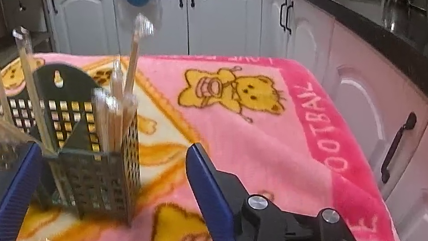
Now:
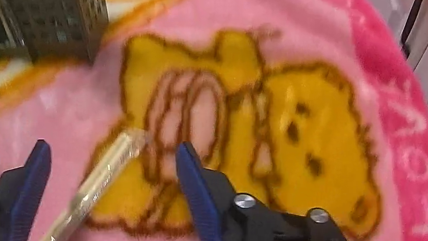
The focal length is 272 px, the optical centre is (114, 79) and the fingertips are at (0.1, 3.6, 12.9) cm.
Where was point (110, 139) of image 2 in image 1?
out of view
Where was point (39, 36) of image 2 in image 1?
[89, 203]
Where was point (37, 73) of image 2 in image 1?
[86, 229]
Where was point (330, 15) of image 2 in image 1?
[316, 172]
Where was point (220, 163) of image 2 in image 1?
out of view
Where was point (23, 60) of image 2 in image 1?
[71, 214]
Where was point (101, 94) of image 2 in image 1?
out of view
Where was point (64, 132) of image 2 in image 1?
out of view
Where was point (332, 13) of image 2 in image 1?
[318, 170]
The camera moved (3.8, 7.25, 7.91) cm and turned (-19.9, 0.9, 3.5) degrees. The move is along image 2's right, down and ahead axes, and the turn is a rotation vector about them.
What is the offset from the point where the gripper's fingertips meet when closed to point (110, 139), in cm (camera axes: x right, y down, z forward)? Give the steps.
In image 1: out of view, so can't triangulate
Depth ≈ 17.5 cm
Right of the camera = (x − centre x) × depth ÷ focal length = (110 − 114) × 17.5 ÷ 272 = -0.3 cm
Down from the camera = (y − centre y) × depth ÷ focal length = (139 − 79) × 17.5 ÷ 272 = 3.9 cm
Offset = (right, down, depth) − fingertips = (-0.3, 3.9, 17.5) − (0.1, 3.6, 12.9) = (-0.4, 0.3, 4.6) cm
Between the fingers? no
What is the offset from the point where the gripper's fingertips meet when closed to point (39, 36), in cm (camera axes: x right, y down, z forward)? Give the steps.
In image 1: (89, 203)
Lens distortion: too large to triangulate
Depth ≈ 22.6 cm
Right of the camera ≈ -6.4 cm
Down from the camera ≈ -3.7 cm
Offset = (right, down, depth) − fingertips = (-6.4, -3.7, 22.6) − (0.1, 3.6, 12.9) = (-6.5, -7.3, 9.7) cm
Between the fingers? no
